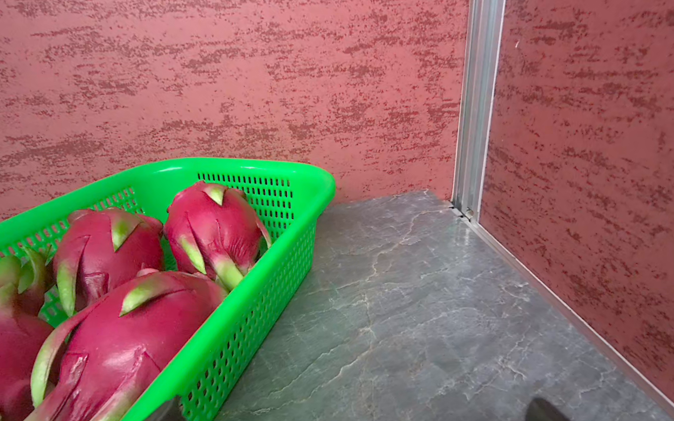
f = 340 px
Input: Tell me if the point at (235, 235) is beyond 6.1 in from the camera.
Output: Yes
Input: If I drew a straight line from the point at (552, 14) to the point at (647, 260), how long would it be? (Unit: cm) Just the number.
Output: 24.4
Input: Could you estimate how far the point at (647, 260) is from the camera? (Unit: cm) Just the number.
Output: 27.4
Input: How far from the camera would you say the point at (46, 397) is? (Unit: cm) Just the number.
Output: 18.8
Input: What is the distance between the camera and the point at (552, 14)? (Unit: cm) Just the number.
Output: 35.0
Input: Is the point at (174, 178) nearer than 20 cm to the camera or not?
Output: No
